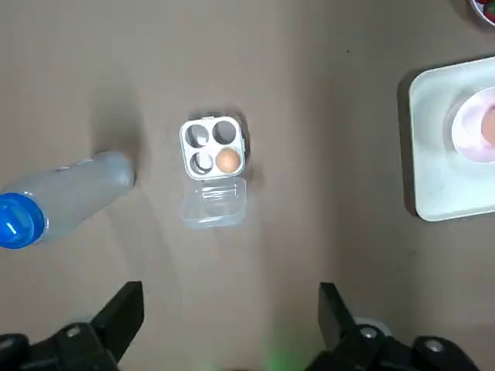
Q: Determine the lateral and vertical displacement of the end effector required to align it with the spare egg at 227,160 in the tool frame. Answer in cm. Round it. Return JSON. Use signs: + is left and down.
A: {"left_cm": 3, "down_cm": -6}
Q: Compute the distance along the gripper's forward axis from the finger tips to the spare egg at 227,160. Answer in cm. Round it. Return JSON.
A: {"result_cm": 34}
